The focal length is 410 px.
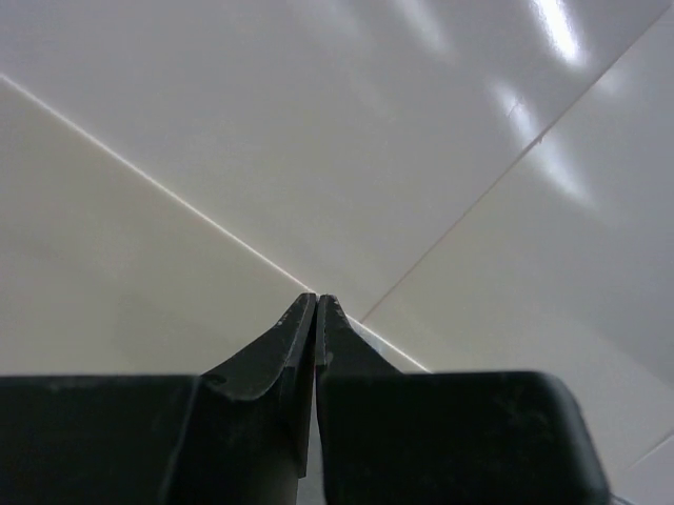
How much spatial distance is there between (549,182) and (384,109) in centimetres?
27.0

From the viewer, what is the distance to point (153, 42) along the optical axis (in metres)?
0.44

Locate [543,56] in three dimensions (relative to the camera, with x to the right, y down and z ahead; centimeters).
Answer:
(27.6, -26.0, 52.2)

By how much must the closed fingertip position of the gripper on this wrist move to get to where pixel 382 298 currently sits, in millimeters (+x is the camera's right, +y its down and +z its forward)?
(87, 45, 480)

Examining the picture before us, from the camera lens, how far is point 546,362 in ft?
2.33

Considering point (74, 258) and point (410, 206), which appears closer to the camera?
point (74, 258)

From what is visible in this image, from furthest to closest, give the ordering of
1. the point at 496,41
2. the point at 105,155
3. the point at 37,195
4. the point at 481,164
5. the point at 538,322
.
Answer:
the point at 538,322 > the point at 481,164 > the point at 496,41 > the point at 105,155 > the point at 37,195

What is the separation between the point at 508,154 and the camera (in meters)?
0.57

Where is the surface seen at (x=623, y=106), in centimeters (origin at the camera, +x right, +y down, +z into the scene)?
(40.5, -20.9, 55.8)

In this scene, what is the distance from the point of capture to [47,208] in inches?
17.29

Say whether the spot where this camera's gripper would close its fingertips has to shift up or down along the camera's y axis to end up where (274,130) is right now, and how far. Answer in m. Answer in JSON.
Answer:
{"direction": "up", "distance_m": 0.173}

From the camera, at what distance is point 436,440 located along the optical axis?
0.03m

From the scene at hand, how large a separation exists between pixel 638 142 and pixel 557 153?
4.84 inches

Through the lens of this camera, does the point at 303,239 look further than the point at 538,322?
No

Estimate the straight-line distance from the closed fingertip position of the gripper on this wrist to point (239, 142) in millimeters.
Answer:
400

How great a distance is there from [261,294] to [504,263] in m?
0.38

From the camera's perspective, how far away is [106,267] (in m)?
0.47

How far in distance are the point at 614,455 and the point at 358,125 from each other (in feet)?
2.66

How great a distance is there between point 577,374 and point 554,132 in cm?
43.2

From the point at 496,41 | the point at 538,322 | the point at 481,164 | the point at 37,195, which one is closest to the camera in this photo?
the point at 37,195

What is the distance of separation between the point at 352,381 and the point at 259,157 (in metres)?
0.51

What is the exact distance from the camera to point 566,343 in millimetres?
698

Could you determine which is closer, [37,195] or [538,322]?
[37,195]

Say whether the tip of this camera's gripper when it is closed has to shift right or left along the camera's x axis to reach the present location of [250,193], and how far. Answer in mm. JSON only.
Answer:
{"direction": "left", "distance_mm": 97}

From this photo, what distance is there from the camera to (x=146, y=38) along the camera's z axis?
43.7cm

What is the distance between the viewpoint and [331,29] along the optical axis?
471 millimetres

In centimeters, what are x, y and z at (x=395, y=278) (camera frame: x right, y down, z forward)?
(10.0, 3.0, 62.1)
